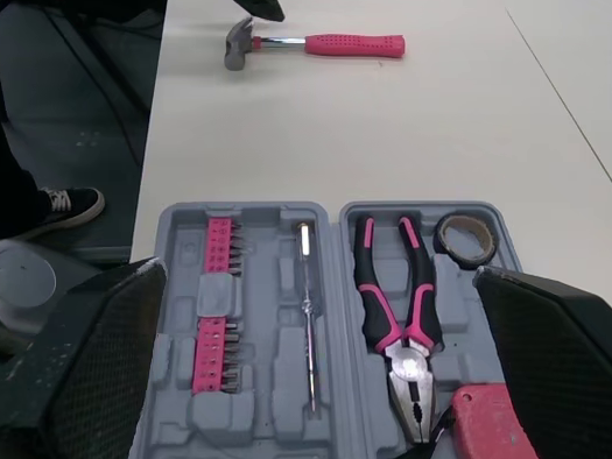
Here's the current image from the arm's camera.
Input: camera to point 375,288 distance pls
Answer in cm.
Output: Approximately 29.3 cm.
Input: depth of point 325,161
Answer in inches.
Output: 14.9 in from the camera.
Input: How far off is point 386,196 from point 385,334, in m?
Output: Best guess: 0.125 m.
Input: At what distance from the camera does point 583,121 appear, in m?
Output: Around 0.437 m.
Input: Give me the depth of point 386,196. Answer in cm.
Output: Its depth is about 36.2 cm.
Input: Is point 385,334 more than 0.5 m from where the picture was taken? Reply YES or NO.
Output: NO
